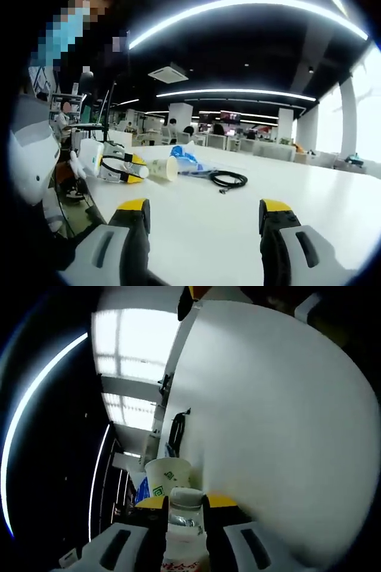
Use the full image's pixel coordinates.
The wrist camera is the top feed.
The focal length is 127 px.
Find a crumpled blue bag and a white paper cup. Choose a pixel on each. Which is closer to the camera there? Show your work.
Crumpled blue bag: pixel (183, 158), depth ≈ 42.9 cm
White paper cup: pixel (163, 168), depth ≈ 34.6 cm
Depths: 34.6 < 42.9
Closer to the camera: white paper cup
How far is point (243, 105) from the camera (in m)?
4.60
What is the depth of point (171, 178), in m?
0.37
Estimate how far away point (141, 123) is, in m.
4.75
